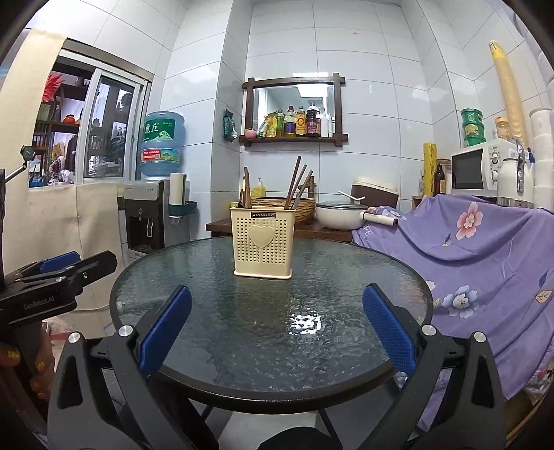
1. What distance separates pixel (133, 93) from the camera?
Looks like 99.3cm.
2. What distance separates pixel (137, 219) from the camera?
Looks like 106.8cm.
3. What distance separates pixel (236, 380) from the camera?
Looks like 18.7cm.
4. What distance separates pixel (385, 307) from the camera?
Looks like 9.0cm.
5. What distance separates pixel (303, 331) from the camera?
Looks like 28.6cm.
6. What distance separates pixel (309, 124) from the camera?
Looks like 129.2cm.
